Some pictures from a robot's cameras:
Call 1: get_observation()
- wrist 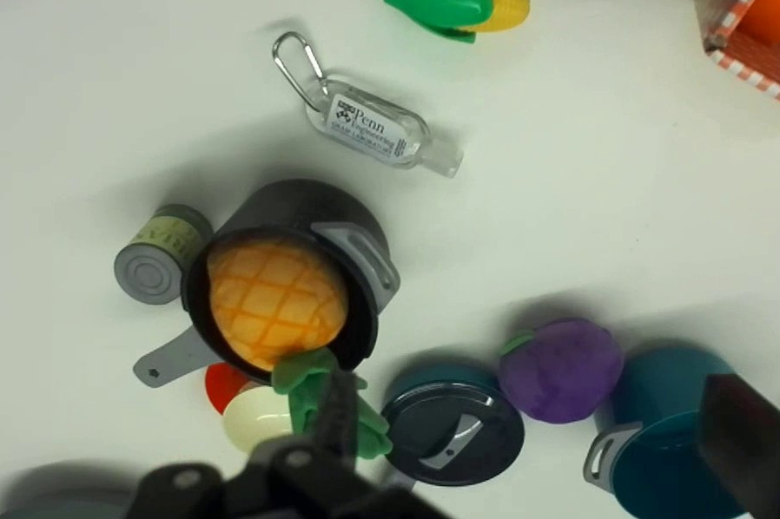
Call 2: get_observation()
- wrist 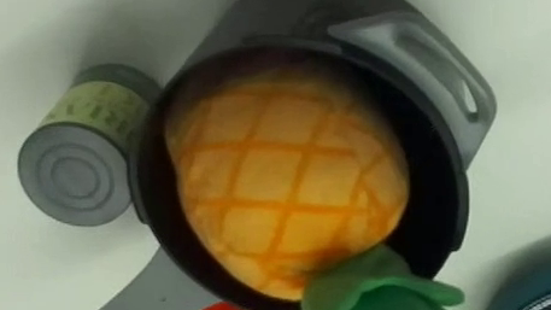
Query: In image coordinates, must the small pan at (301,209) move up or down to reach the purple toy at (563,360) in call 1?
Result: Down.
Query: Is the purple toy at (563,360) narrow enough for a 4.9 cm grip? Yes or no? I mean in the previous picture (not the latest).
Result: No.
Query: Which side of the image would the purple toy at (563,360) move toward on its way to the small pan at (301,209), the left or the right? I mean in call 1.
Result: Left.
